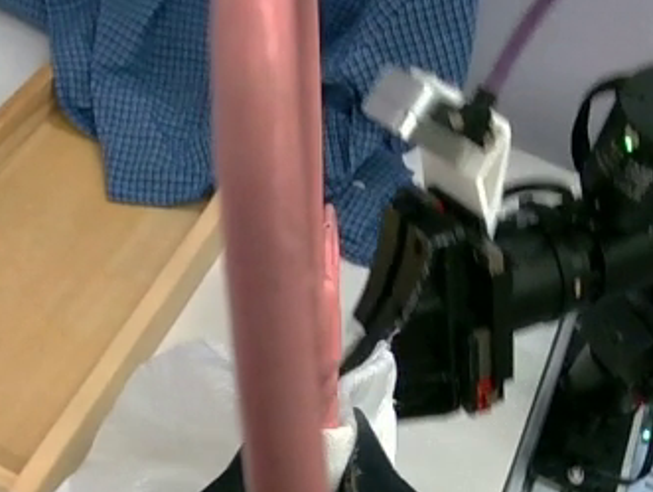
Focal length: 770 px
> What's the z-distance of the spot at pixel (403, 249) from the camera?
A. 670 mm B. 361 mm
B
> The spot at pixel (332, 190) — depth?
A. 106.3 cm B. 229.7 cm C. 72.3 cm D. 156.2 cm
C
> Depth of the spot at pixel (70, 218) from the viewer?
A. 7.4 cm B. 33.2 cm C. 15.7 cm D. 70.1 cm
D
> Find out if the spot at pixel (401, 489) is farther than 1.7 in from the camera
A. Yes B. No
A
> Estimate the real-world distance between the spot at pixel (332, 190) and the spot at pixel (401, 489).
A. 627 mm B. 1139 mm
A
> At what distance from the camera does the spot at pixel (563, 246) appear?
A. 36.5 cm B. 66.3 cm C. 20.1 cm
A
